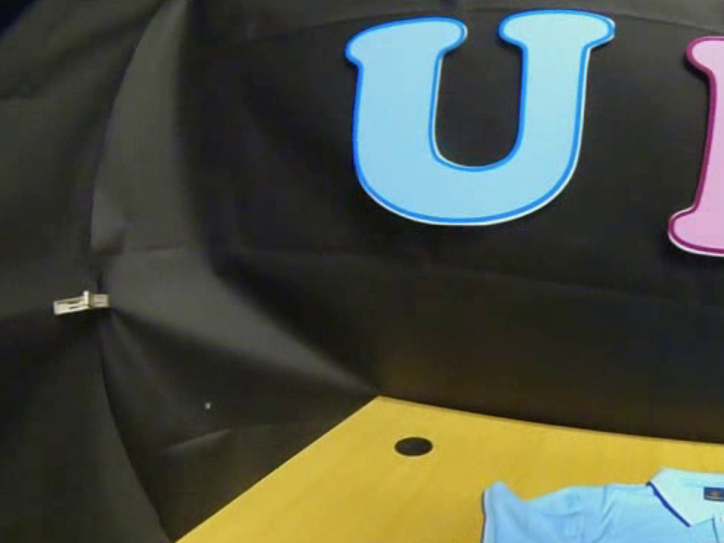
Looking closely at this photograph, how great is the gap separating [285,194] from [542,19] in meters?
0.439

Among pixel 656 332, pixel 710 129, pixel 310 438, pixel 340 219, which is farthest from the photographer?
pixel 310 438

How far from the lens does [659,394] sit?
1.592ft

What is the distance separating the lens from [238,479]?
72.9 centimetres

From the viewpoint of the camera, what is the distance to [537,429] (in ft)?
1.944

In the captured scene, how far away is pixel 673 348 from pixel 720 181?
0.242m

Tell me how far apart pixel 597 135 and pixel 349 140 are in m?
0.322

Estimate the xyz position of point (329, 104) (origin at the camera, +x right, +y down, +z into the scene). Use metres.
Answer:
(-0.069, -0.265, 0.636)

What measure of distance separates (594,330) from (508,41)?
42.8cm

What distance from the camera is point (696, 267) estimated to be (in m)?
0.425

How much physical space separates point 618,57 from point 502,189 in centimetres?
22.7

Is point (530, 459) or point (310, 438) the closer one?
point (530, 459)

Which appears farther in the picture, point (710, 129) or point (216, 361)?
point (216, 361)

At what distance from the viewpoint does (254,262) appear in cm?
76.6

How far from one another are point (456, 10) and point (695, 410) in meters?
0.689

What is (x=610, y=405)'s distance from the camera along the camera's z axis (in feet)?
1.745

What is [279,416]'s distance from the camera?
79.9cm

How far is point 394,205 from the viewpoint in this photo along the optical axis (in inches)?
23.92

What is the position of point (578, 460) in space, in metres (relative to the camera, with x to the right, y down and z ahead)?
(0.259, 0.271, 0.493)

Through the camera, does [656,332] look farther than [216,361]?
No

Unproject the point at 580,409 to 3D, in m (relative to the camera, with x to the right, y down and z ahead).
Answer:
(0.292, 0.216, 0.561)

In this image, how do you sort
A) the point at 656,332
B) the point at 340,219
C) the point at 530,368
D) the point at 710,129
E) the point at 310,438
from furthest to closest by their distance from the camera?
the point at 310,438
the point at 340,219
the point at 530,368
the point at 656,332
the point at 710,129

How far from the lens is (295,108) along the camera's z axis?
0.668 m
